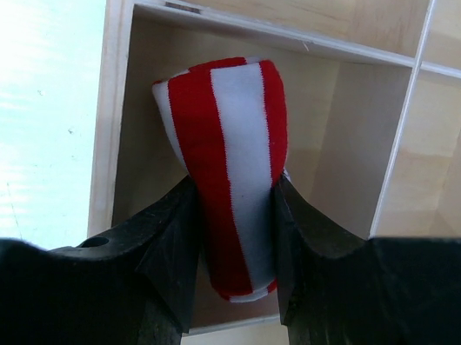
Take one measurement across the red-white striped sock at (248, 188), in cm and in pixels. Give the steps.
Real size ≈ 8.1 cm
Edges: (210, 62), (275, 277)
Apparent size = √((275 − 210)² + (277 − 62)²) = 225 px
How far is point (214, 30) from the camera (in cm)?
12.7
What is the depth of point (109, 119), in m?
0.094
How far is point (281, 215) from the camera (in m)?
0.103
